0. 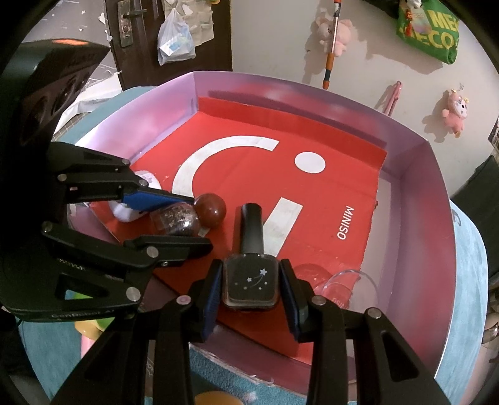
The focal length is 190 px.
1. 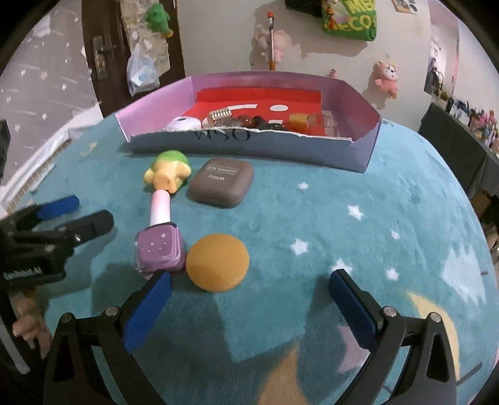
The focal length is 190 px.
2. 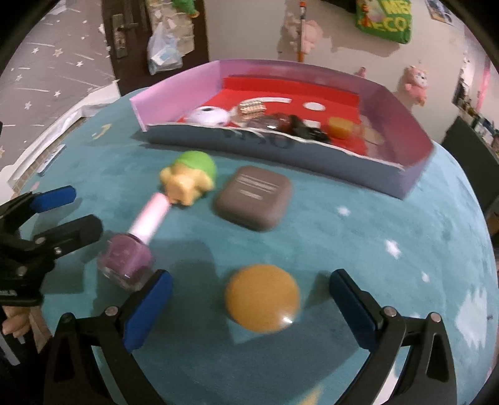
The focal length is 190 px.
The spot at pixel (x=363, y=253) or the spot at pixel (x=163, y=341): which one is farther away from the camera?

spot at pixel (x=363, y=253)

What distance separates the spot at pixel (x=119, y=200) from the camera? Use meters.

0.159

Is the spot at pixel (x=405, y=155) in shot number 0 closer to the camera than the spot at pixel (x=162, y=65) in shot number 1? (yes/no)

Yes

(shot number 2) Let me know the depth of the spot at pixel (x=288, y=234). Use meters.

0.132

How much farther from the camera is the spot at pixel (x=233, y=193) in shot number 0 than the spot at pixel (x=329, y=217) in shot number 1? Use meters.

0.024

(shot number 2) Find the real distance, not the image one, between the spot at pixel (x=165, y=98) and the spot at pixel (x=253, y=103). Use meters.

0.123

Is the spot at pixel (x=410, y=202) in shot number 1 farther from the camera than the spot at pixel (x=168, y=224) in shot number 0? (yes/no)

Yes

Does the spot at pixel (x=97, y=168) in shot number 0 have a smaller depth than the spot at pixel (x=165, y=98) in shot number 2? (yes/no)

Yes

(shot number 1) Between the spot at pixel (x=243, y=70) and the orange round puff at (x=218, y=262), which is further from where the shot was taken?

spot at pixel (x=243, y=70)

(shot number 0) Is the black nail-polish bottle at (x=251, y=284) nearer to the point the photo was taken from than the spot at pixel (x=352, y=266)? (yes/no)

Yes

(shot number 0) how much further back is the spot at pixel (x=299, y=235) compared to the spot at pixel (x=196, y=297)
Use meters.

0.061

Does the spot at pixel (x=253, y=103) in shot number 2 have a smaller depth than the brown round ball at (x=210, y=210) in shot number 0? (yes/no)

No

